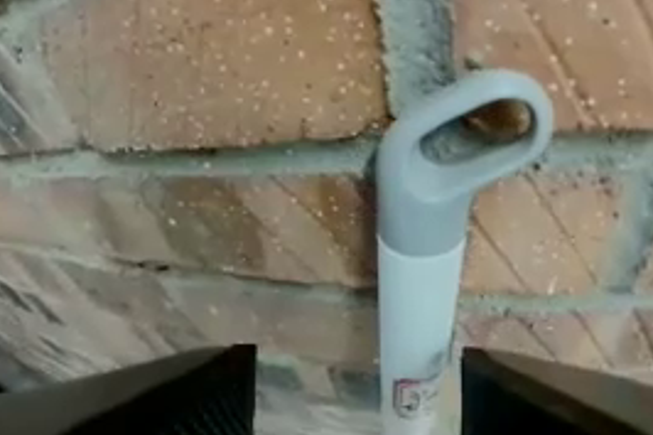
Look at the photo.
physical length of the grey loop handle at (x=423, y=197) = 4.5 cm
gripper opening for the grey loop handle at (x=423, y=197) = 2.1 cm
the grey loop handle at (x=423, y=197) z distance from camera = 7.0 cm
